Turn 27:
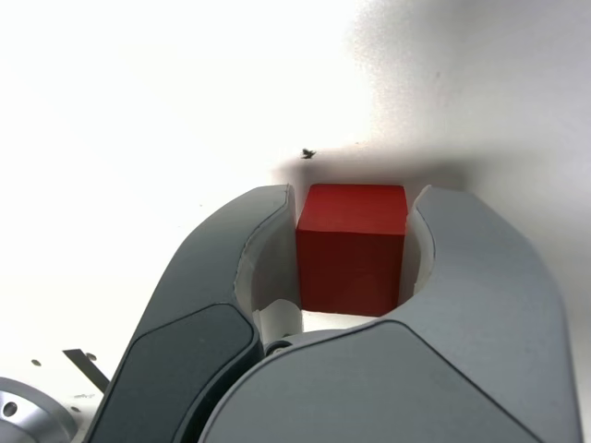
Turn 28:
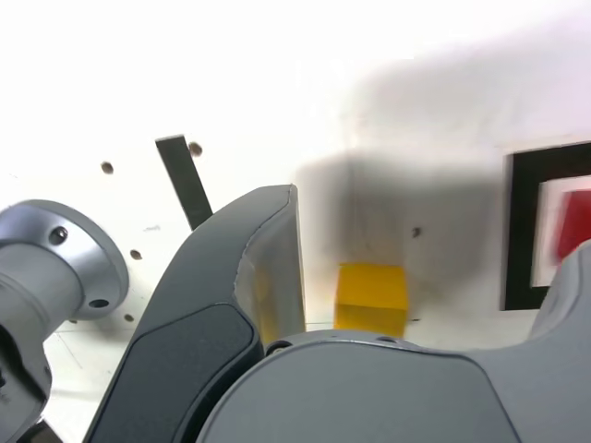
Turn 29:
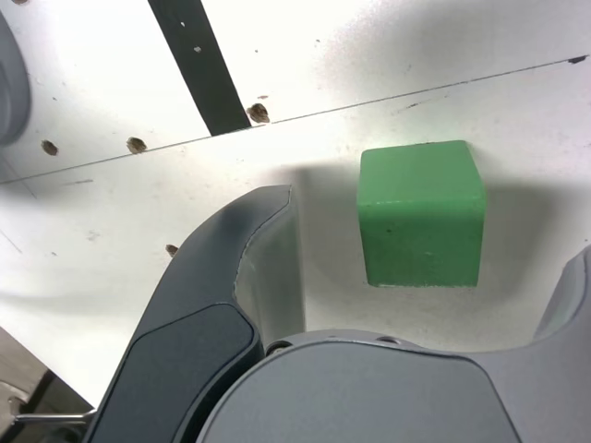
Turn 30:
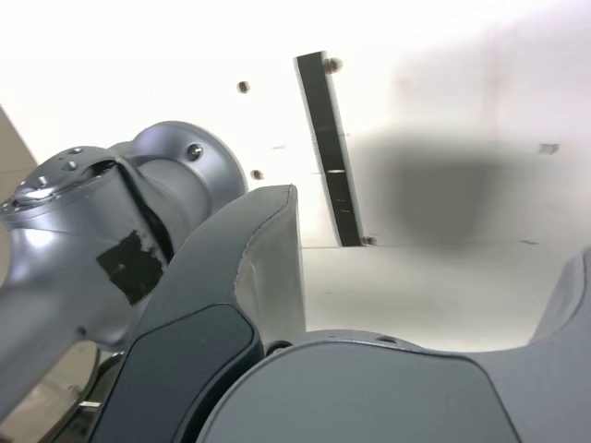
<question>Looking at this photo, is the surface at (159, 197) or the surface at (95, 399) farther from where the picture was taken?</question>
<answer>surface at (95, 399)</answer>
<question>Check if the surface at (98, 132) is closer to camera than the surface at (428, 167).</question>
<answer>no</answer>
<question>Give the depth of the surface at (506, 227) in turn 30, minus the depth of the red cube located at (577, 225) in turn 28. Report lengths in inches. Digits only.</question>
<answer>2.2</answer>
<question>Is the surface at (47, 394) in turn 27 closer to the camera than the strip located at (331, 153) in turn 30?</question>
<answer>no</answer>
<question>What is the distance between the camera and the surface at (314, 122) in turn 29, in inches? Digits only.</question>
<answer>5.8</answer>
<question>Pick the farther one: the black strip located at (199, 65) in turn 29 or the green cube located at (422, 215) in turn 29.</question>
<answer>black strip</answer>
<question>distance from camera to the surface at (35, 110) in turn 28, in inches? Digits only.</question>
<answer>8.6</answer>
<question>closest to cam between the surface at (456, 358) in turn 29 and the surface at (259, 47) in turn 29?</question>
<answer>surface at (456, 358) in turn 29</answer>
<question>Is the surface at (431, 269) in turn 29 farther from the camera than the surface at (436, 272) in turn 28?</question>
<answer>no</answer>
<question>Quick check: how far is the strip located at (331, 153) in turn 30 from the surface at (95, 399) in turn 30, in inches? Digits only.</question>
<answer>44.6</answer>
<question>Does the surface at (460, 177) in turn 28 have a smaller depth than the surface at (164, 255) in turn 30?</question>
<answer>yes</answer>
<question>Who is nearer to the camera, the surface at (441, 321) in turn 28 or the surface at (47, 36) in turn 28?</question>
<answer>surface at (47, 36) in turn 28</answer>
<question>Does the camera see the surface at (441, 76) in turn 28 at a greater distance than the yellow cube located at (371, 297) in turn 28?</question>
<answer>no</answer>
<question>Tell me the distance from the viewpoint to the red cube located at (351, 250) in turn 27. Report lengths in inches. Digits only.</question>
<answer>4.7</answer>
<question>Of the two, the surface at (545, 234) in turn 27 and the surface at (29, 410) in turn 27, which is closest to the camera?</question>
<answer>surface at (545, 234) in turn 27</answer>
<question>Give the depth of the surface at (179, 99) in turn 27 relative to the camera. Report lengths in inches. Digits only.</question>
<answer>6.0</answer>
